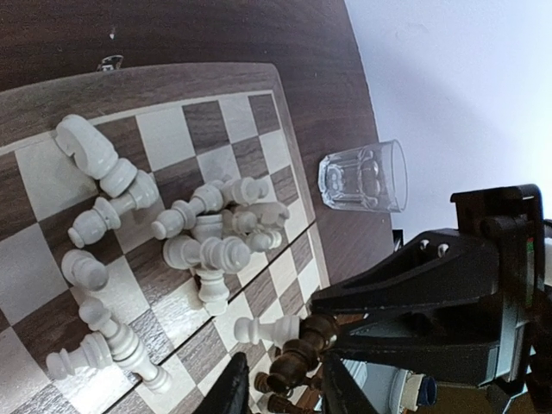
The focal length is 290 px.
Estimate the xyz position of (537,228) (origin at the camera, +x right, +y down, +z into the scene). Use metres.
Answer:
(0.102, 0.005, 0.086)

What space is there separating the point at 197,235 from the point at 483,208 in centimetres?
13.6

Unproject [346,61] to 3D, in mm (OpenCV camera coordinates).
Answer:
(107, -265, 445)

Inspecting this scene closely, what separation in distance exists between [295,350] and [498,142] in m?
0.623

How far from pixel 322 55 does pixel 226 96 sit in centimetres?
25.5

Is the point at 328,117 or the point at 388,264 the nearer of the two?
the point at 388,264

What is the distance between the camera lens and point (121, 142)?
11.8 centimetres

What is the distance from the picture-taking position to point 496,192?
0.101 m

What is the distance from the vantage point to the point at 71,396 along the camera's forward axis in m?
0.085

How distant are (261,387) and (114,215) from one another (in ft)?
0.520

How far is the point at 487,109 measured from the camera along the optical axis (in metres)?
0.472

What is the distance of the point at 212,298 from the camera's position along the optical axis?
0.144m

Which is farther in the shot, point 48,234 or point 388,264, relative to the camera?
point 388,264

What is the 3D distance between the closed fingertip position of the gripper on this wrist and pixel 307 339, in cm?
1.4

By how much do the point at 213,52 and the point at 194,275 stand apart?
0.547ft

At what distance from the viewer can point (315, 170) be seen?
327 millimetres

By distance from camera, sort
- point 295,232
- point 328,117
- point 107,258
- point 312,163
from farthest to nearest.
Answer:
1. point 328,117
2. point 312,163
3. point 295,232
4. point 107,258

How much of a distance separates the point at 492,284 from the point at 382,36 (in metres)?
0.614

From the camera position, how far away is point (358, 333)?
128 millimetres

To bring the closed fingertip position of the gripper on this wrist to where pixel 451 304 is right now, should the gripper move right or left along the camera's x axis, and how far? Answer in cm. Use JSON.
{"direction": "right", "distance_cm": 6.4}

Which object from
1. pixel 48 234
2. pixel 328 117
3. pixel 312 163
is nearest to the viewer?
pixel 48 234

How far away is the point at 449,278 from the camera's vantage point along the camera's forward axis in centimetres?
9.5

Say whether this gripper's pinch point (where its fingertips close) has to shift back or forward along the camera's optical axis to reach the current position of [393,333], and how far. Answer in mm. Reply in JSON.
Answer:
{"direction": "forward", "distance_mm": 38}

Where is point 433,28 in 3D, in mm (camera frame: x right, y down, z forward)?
(310, -390, 464)

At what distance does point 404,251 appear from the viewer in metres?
0.137

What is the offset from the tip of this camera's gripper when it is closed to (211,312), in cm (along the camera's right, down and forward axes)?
(-4.0, -0.1, 5.4)
